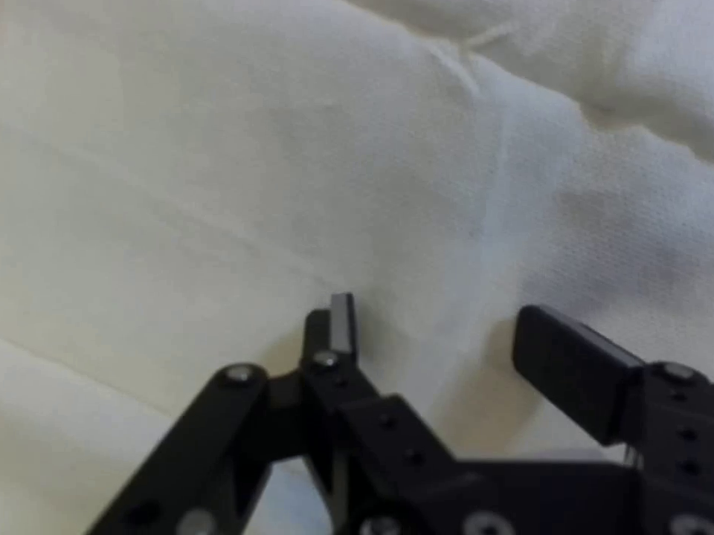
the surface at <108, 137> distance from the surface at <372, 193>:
8 cm
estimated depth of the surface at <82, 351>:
18 cm
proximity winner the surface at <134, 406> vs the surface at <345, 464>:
the surface at <345, 464>
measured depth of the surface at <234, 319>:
17 cm
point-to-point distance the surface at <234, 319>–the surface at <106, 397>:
5 cm
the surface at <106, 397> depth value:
18 cm
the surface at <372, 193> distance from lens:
16 cm
